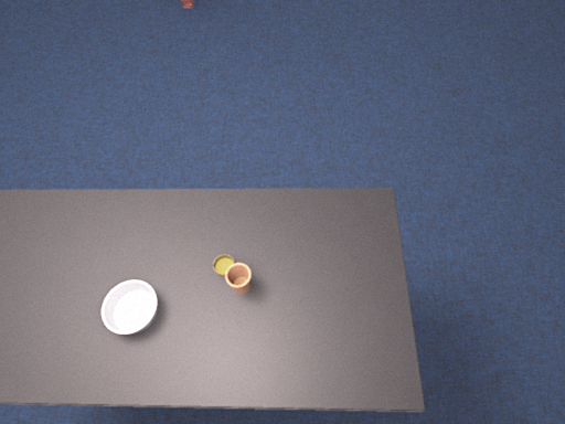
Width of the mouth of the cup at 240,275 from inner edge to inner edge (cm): 6
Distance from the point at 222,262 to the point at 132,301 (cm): 26
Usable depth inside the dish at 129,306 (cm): 4
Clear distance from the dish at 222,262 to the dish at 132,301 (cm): 16
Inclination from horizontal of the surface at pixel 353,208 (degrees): 0
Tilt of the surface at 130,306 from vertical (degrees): 90
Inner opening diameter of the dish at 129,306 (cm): 13
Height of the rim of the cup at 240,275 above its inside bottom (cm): 7
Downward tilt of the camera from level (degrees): 60
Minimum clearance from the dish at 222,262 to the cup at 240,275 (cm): 2
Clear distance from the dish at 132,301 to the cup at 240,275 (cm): 19
